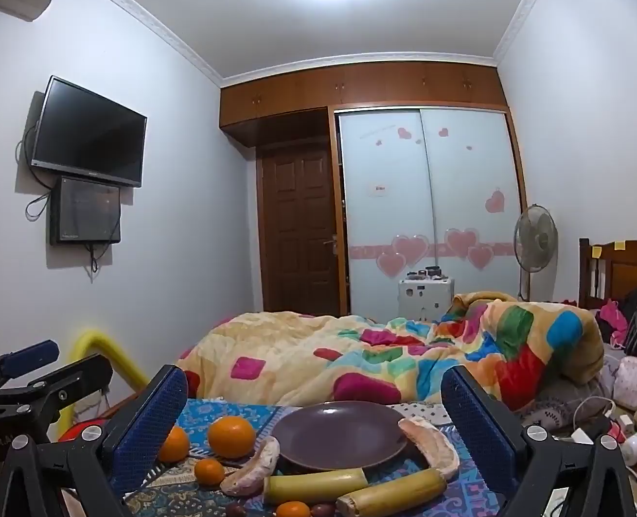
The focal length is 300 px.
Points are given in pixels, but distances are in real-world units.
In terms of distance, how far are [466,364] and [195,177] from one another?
214.8 centimetres

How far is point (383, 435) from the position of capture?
0.36 metres

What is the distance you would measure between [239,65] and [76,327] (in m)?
2.40

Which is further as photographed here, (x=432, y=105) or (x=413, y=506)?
(x=432, y=105)

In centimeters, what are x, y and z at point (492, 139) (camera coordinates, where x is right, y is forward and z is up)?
(140.3, 201.7, 100.1)

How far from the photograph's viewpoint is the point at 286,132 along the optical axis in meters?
2.75

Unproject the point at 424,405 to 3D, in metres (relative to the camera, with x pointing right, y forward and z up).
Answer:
(0.177, 0.430, -0.238)

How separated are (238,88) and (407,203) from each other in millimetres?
1847

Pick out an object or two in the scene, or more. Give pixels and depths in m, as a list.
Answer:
- empty purple plate [341,436]: 0.371 m

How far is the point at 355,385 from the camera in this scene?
0.61 m

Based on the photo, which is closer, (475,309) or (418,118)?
(475,309)

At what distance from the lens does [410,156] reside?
219.1 centimetres

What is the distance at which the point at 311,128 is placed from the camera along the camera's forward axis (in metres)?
2.68

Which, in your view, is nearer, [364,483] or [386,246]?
[364,483]

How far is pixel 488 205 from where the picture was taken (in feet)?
6.71

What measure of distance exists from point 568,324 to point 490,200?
1.81 meters

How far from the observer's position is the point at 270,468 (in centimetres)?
27.3

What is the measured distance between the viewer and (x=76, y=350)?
3.140 feet
